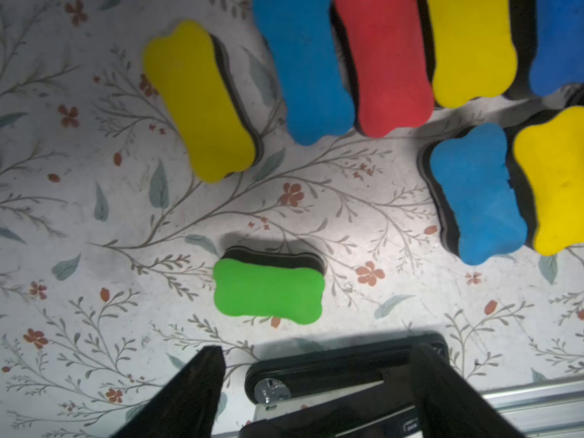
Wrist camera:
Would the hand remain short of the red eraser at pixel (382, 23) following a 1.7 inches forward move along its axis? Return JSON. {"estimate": true}
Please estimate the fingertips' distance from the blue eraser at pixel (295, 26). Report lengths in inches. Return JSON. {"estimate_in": 5.4}
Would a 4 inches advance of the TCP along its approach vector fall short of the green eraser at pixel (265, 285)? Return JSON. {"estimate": false}
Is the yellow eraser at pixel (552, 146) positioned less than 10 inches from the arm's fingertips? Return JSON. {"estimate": true}
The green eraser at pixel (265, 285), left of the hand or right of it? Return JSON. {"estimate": "left"}
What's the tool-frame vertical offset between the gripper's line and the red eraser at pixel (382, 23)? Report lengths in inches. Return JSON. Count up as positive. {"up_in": 4.4}
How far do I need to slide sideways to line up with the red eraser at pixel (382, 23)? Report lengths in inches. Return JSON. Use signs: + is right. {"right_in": 1.2}
